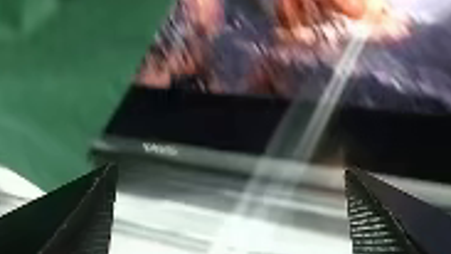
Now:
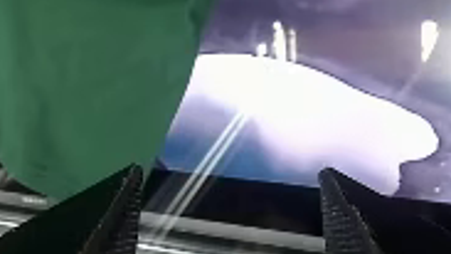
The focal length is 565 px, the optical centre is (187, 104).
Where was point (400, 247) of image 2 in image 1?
on the gripper
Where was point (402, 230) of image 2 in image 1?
on the gripper
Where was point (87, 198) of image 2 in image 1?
on the gripper
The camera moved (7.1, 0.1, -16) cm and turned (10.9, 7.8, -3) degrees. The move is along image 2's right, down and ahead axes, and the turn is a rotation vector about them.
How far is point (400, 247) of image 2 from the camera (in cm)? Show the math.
Same point in image 1: it moves with the camera, so can't triangulate
Estimated depth ≈ 12.3 cm
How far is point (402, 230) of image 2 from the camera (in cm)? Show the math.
Same point in image 1: it moves with the camera, so can't triangulate
Estimated depth ≈ 12.7 cm
